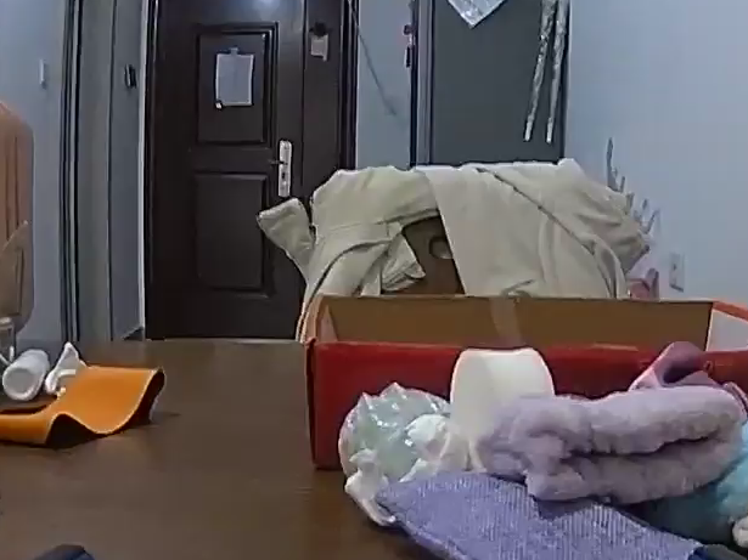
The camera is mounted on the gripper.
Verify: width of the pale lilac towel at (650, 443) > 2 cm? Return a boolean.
true
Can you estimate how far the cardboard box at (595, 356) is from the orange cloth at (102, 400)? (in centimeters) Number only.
31.9
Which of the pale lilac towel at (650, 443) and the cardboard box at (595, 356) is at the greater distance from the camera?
cardboard box
